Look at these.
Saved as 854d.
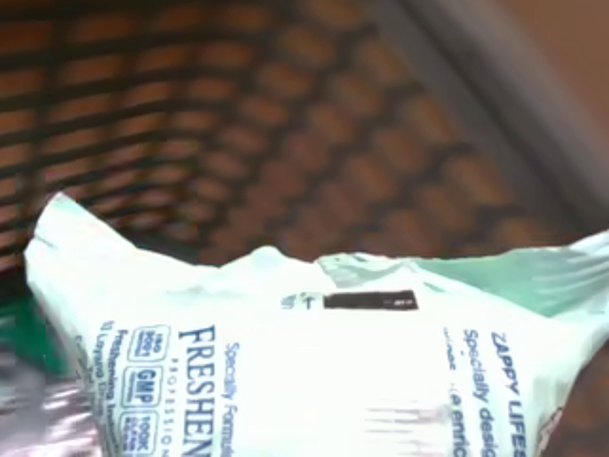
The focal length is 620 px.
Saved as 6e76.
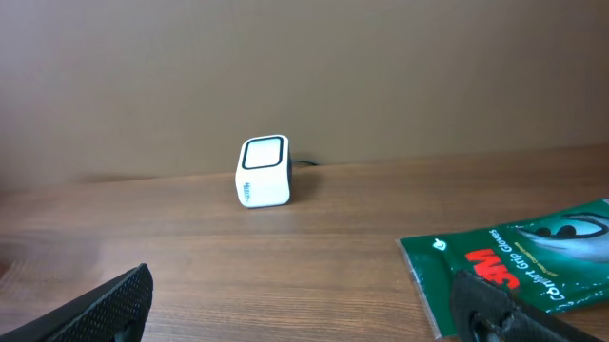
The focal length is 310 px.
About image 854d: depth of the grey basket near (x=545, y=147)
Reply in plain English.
I'd estimate 9.8 inches.

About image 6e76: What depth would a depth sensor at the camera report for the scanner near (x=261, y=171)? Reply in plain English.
Maybe 20.1 inches.

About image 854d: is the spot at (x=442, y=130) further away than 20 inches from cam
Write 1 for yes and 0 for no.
0

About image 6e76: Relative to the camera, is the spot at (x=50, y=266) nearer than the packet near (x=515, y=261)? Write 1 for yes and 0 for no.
0

